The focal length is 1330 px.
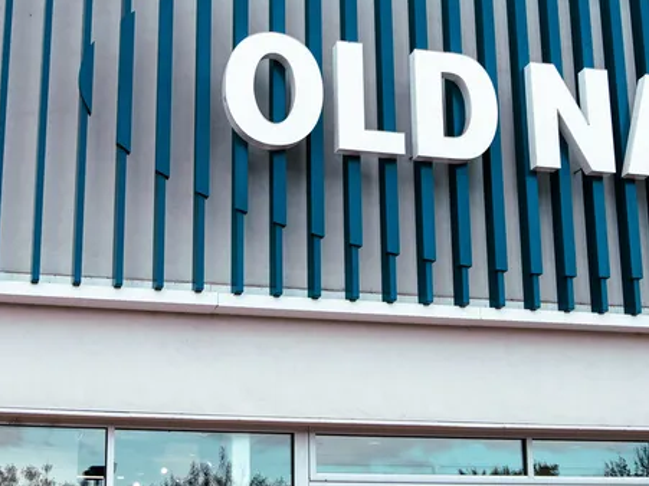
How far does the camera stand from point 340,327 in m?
10.7

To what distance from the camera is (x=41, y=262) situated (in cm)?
1013

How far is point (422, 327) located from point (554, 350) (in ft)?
3.88

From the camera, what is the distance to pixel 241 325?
10.5m

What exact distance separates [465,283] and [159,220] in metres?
2.57

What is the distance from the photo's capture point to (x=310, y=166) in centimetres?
1080

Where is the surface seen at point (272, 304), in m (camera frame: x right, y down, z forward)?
(-0.41, 0.48, 10.39)

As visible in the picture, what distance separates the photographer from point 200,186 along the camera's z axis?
10.4m

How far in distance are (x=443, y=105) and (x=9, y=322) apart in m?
4.00

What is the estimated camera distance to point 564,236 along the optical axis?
11.3 meters

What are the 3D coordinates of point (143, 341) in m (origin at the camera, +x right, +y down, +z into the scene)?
(-1.41, 0.77, 10.26)

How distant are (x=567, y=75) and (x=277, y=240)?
3.22 m

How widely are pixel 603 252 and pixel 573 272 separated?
35 cm

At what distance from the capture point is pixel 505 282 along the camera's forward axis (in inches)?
440

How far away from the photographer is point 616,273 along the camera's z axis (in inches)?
454

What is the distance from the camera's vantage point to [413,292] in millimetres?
10927

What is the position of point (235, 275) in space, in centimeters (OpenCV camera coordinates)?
(-70, 26, 1041)

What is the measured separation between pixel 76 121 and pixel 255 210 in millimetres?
1587
